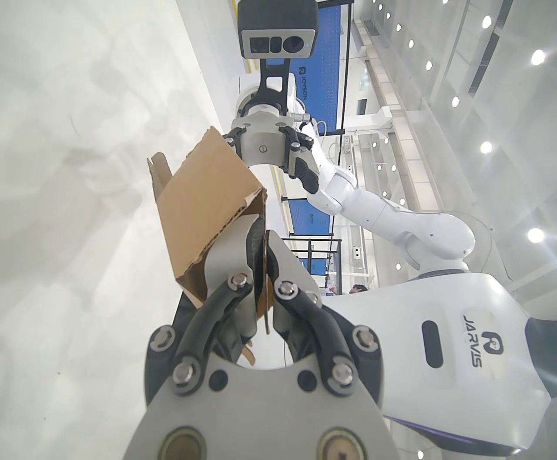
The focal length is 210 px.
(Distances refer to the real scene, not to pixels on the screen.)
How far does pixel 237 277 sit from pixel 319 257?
144.53 inches

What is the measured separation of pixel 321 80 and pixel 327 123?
1.946ft

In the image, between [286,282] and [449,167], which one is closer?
[286,282]

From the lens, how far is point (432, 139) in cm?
430.1

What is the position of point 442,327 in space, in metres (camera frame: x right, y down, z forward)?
(0.279, 0.147, 0.312)

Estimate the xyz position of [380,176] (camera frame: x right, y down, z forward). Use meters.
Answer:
(3.117, -1.553, 5.565)

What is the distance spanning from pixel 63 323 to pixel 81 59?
0.291 meters

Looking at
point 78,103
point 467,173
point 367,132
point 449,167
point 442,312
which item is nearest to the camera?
point 78,103

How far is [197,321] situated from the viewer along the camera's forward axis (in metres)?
0.073

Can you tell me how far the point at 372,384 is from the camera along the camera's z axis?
0.060 metres

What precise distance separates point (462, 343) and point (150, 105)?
0.597m

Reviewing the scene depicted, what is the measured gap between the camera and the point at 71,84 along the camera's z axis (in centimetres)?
20.4

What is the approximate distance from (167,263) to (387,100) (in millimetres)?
6642

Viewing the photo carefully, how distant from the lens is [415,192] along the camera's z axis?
449.6 centimetres

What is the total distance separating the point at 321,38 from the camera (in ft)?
7.254

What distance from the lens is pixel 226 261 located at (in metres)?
0.097

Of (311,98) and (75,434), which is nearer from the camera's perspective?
(75,434)

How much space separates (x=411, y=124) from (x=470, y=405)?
623.3cm

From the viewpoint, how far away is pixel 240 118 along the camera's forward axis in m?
0.242

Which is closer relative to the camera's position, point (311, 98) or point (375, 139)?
point (311, 98)

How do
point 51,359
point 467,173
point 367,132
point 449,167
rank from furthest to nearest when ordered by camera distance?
point 367,132, point 449,167, point 467,173, point 51,359

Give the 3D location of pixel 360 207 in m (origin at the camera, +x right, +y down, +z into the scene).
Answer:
(0.226, -0.064, 0.492)

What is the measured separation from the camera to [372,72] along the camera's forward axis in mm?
5227
